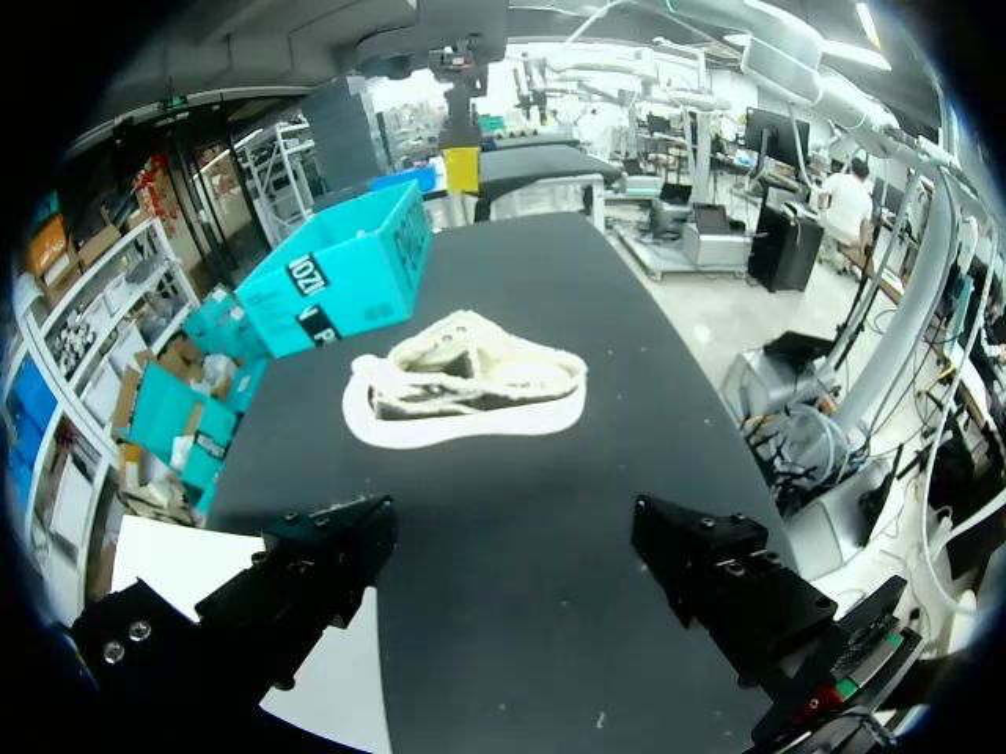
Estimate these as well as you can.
Along the camera's axes, how far is it from the teal shoebox near (340, 278) to the sneaker near (514, 396) in each of left/right, up/down and forward/back?
[a] left by 25.5 centimetres, then up by 16.7 centimetres, then back by 13.2 centimetres [b] left by 25.5 centimetres, then down by 16.7 centimetres, then back by 13.2 centimetres [c] right by 25.5 centimetres, then down by 16.7 centimetres, then back by 13.2 centimetres [d] right by 25.5 centimetres, then up by 16.7 centimetres, then back by 13.2 centimetres
=> [c] right by 25.5 centimetres, then down by 16.7 centimetres, then back by 13.2 centimetres
width of the sneaker more than 9 centimetres?
[a] No [b] Yes
=> [b] Yes
